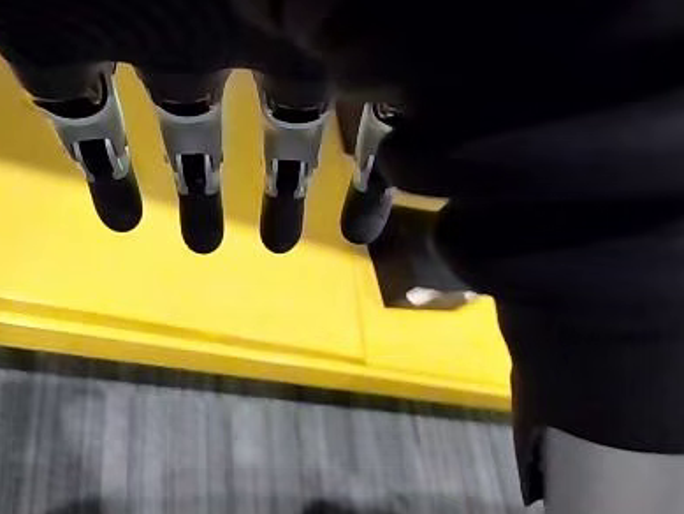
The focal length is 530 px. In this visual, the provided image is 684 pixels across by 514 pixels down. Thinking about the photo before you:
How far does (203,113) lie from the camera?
0.468 feet

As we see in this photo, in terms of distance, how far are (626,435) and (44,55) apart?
0.314 feet

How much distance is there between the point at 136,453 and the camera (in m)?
0.495

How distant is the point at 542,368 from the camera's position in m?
0.073

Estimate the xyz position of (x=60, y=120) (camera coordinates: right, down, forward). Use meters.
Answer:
(-0.069, -0.033, 0.132)

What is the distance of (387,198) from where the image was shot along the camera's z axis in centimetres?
14.8

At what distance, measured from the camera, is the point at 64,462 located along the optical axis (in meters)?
0.464

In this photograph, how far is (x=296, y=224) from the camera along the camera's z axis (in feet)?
0.638

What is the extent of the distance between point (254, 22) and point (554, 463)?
0.252 ft

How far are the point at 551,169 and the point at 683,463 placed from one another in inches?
1.92

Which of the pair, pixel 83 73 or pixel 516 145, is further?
pixel 83 73

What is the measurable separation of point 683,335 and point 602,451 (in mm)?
25

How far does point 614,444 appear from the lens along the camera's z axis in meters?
0.074

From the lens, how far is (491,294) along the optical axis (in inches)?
2.74

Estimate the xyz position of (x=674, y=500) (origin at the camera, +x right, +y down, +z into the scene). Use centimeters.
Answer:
(4.8, 3.5, 7.7)

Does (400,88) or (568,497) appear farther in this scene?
(568,497)

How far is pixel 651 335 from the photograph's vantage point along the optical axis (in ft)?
0.200

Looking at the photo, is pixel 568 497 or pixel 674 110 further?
pixel 568 497

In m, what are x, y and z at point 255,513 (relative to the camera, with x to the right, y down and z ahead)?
(-0.088, 0.263, 0.518)

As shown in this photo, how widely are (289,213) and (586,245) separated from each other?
0.137 m
